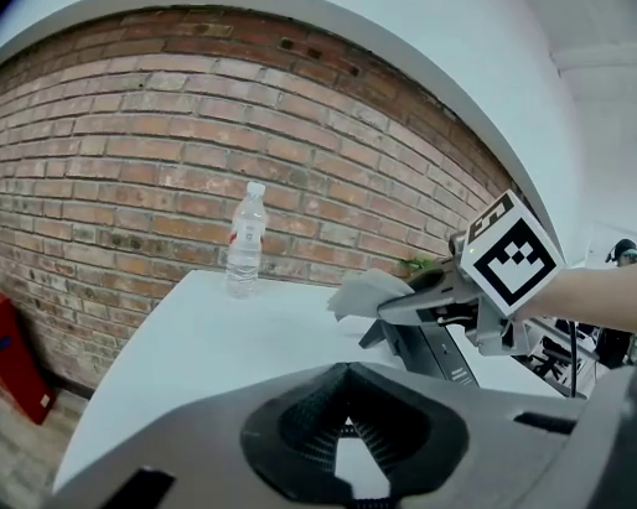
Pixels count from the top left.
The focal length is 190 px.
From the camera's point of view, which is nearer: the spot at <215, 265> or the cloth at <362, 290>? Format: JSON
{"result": "cloth at <362, 290>"}
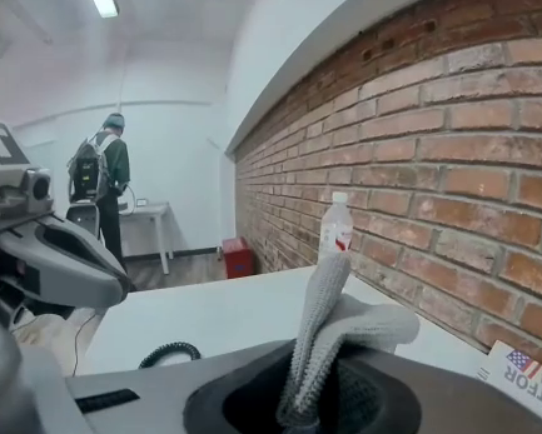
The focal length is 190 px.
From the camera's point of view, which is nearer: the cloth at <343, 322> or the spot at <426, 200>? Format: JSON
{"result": "cloth at <343, 322>"}
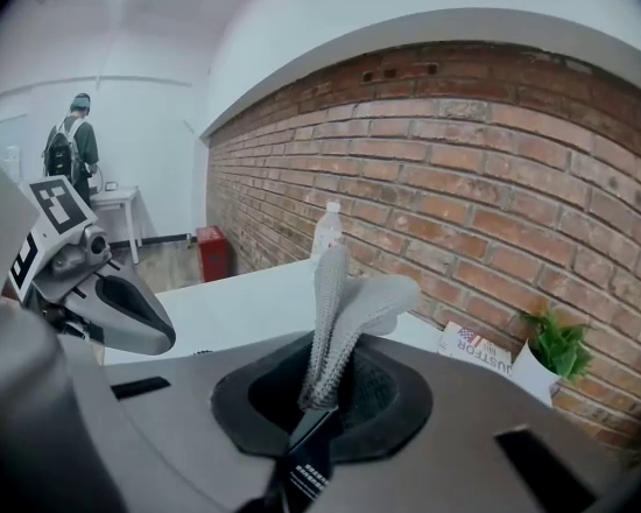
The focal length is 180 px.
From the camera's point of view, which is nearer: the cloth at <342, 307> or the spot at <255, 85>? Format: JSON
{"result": "cloth at <342, 307>"}
